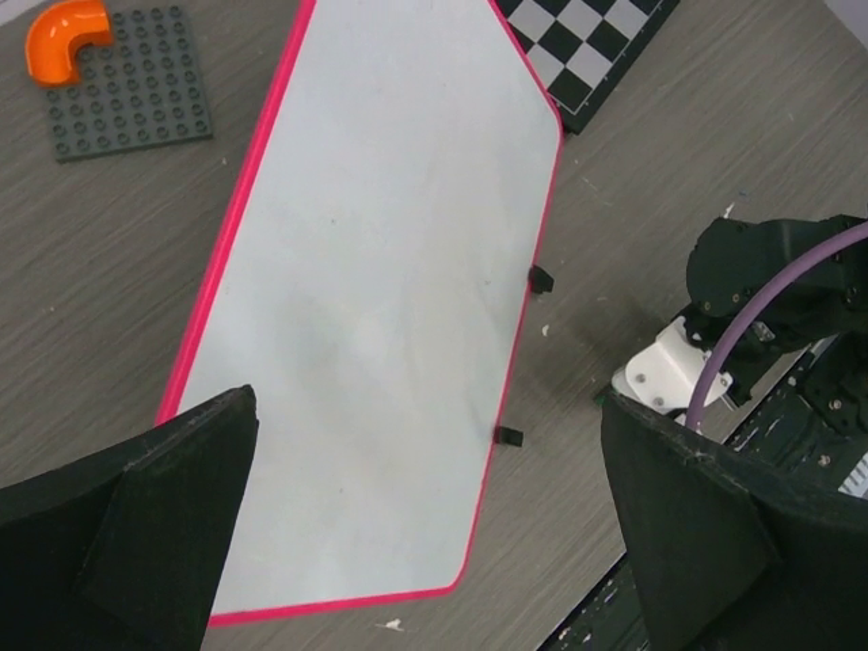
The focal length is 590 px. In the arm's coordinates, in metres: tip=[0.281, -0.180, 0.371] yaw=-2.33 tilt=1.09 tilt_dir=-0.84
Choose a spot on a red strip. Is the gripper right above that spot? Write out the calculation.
Red strip: pixel (311, 609)
Where the gripper would land: (377, 431)
Error right in the picture: about -0.035 m
Error up in the picture: about -0.097 m
Picture right, in the arm's axes = (cos(yaw), sin(yaw)) = (cos(-2.33), sin(-2.33)) = (-0.688, -0.725)
Picture up, in the arm's axes = (-sin(yaw), cos(yaw)) = (0.725, -0.688)
Move = error right * picture right + error up * picture up = -0.035 * (-0.688, -0.725) + (-0.097) * (0.725, -0.688) = (-0.046, 0.092) m
Goal = tip + move = (0.281, -0.180) + (-0.046, 0.092) = (0.235, -0.088) m
Length of the move = sqrt((-0.046)^2 + 0.092^2) = 0.103 m
Lined up (within 0.02 m)? 0.103 >= 0.02, so no
